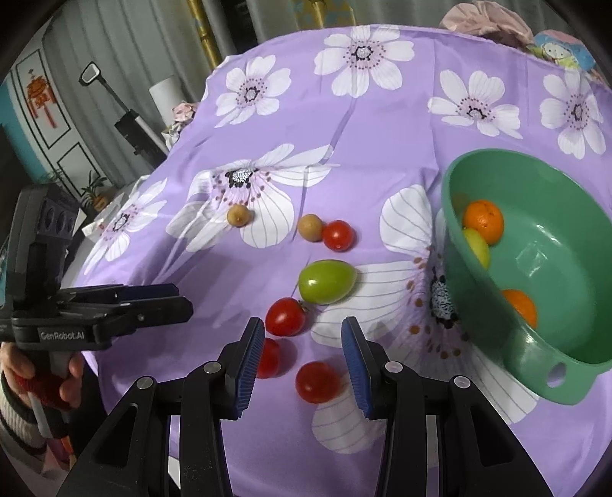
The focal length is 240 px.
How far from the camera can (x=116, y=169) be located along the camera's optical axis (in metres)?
1.61

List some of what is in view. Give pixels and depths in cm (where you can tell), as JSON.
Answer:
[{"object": "green fruit", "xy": [327, 281], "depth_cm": 16.5}, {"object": "yellow-green fruit", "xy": [477, 247], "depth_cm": 14.3}, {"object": "mirror stand", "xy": [135, 130]}, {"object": "green bowl", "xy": [555, 275]}, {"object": "tomato", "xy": [318, 381], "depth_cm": 12.8}]

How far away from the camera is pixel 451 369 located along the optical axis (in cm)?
12.6

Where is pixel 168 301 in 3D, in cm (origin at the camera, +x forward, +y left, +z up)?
(13.7, 9.1, -2.6)

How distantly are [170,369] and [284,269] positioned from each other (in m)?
0.14

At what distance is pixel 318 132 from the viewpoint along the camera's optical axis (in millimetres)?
381

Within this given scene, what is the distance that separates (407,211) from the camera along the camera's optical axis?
187mm

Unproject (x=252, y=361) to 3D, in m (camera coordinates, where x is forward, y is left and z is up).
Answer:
(0.092, 0.022, -0.042)

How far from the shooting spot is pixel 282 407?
0.442ft

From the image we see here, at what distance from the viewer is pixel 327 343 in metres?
0.16

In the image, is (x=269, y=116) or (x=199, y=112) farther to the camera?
(x=199, y=112)

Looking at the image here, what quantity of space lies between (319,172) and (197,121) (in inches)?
24.19

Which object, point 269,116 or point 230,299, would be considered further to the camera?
point 269,116

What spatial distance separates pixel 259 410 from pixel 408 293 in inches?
5.02

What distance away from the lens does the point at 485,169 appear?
157 mm

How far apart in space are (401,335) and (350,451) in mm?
75

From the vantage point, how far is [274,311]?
166 mm

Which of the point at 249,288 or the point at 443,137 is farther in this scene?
the point at 443,137
